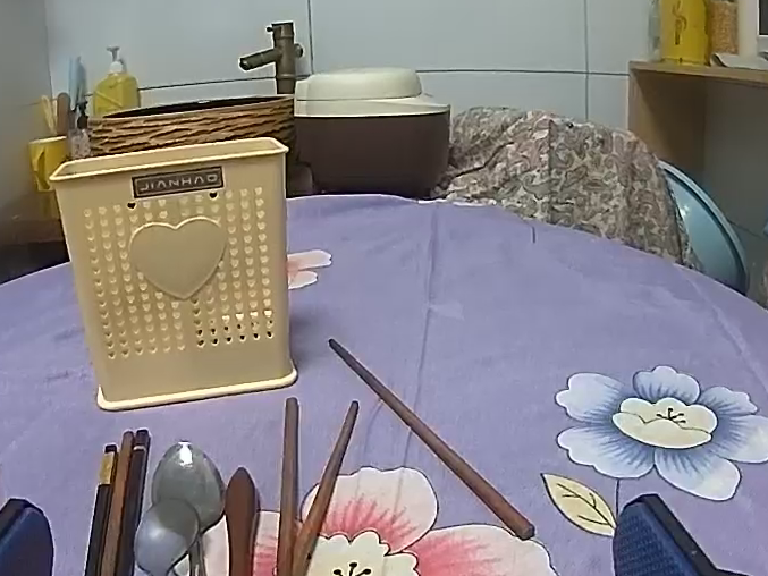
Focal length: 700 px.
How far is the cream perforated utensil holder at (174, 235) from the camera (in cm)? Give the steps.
Actual span ≈ 12.9 cm
Edges: (77, 287), (284, 258)
Apparent span = √((284 − 77)² + (287 − 258)²) = 209 px
Depth = focal length × actual span / apparent span = 700 × 12.9 / 209 = 43.2 cm
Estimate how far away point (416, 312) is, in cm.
56.2
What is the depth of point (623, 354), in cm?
45.9
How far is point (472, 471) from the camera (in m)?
0.34
